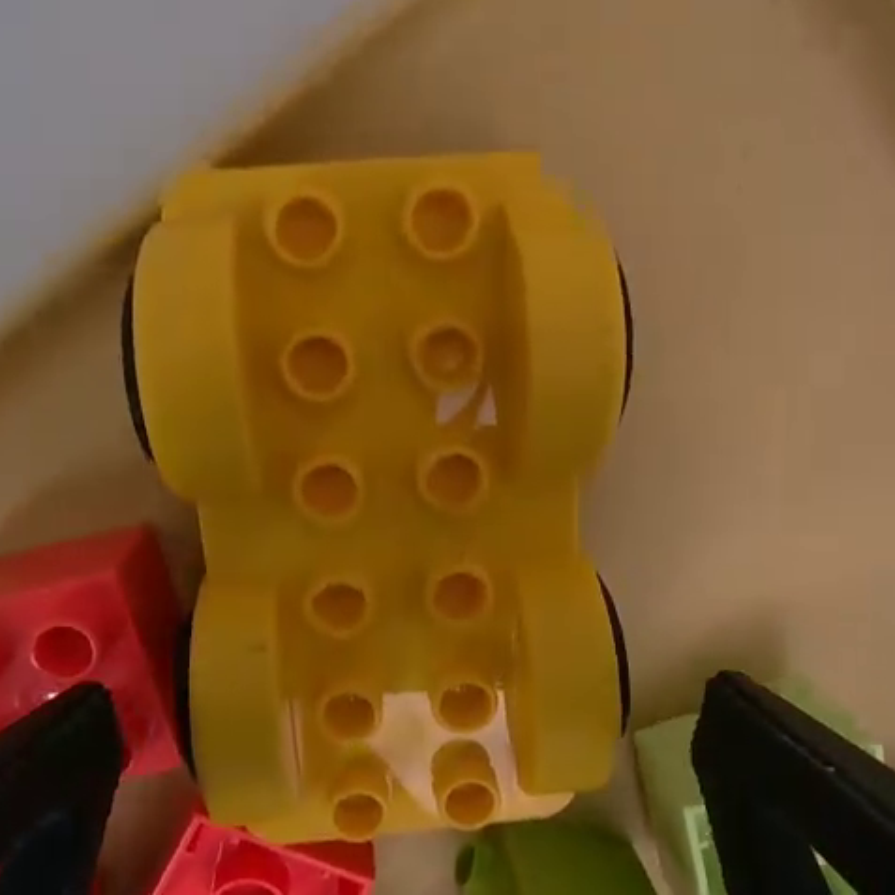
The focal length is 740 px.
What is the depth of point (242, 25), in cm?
10.1
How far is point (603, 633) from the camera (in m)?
0.093
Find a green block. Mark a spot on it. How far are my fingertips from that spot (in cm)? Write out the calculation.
Where the fingertips would meet: at (410, 717), depth ≈ 9.5 cm
Green block: at (537, 856), depth ≈ 12.5 cm
Forward = object depth - fingertip depth = 12.5 - 9.5 = 3.0 cm
Right of the fingertips ≈ 2.2 cm
Down from the fingertips ≈ 3.5 cm
Total distance = sqrt(forward^2 + right^2 + down^2) = sqrt(3.0^2 + 2.2^2 + 3.5^2) = 5.1 cm
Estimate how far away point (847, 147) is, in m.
0.113
